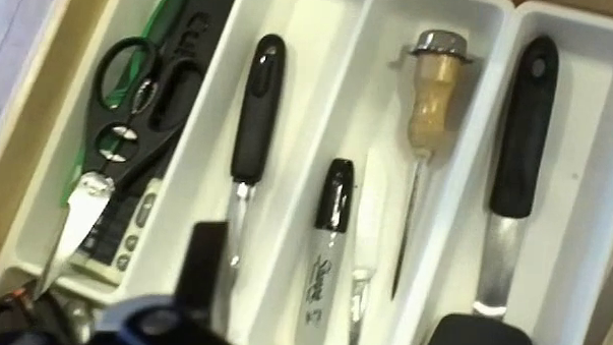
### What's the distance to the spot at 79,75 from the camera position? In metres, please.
Roughly 0.539 m from the viewpoint.

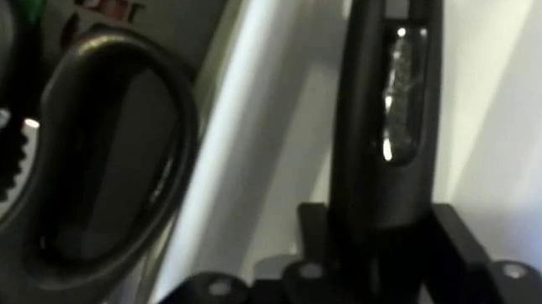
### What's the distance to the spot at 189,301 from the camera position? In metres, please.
Roughly 0.113 m from the viewpoint.

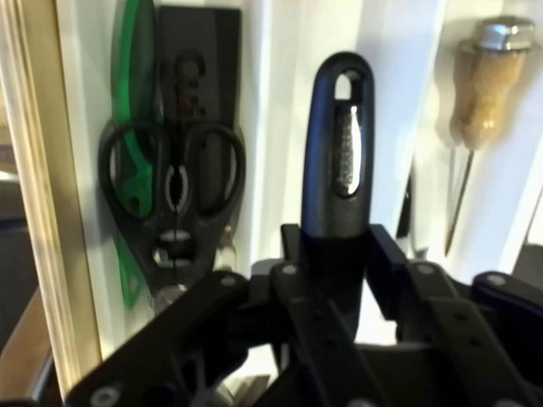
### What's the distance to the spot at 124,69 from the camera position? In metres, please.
Roughly 0.218 m from the viewpoint.

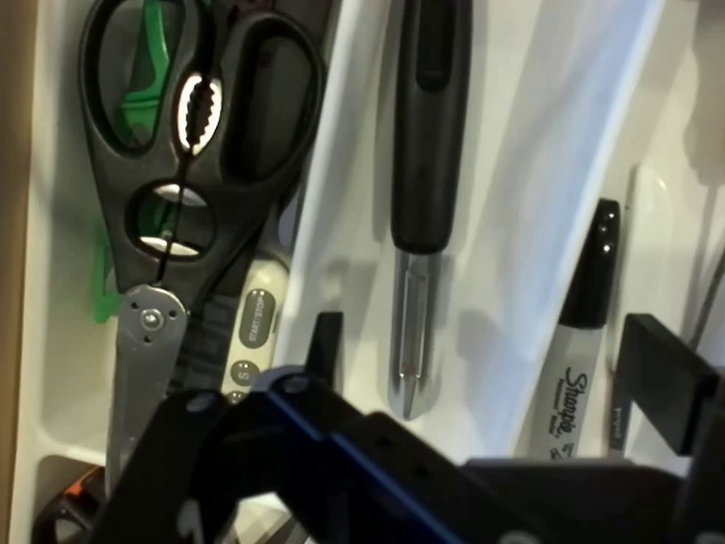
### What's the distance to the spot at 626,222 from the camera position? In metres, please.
Roughly 0.216 m from the viewpoint.

